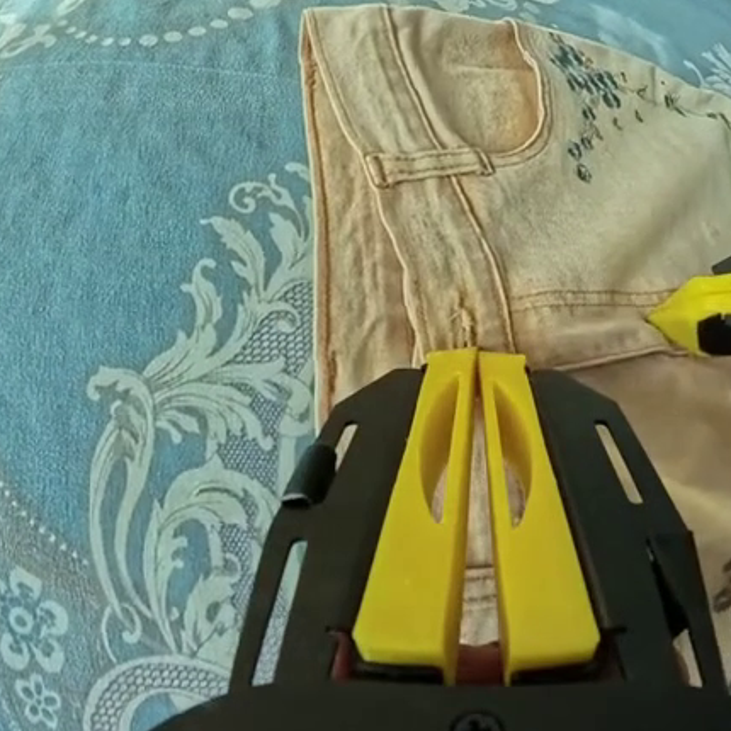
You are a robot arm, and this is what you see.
(1) Give me the range from the camera to the spot at pixel <119, 602>. (in centimetres) Return JSON.
Solution: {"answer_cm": 18.2}
(2) How far does the spot at pixel <412, 140> lie from the point of view of this shot, in centimetres? Return JSON.
Solution: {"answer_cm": 26.8}
(3) Which is at a greater distance from the camera, the spot at pixel <459, 113> or the spot at pixel <136, 373>? Return JSON.
Solution: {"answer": "spot at pixel <459, 113>"}
(4) If you measured straight from the spot at pixel <296, 359> to the spot at pixel <335, 194> with a ruler, what would you get, in centimetres? Return JSON.
Solution: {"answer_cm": 9.4}
(5) distance the spot at pixel <136, 373> and the spot at pixel <412, 140>
(in centimetres) Return JSON.
Solution: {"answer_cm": 19.6}
(6) The spot at pixel <487, 255> to the spot at pixel <119, 602>, how far, in centimetres? Return JSON.
Solution: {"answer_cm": 24.6}
(7) Could you estimate how far the spot at pixel <335, 194> is from the camera, in centimetres? Return JSON.
Solution: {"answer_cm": 25.6}
(8) What depth would a depth sensor at the camera report for the spot at pixel <487, 255>, in centimetres? Return JSON.
Solution: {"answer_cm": 25.2}
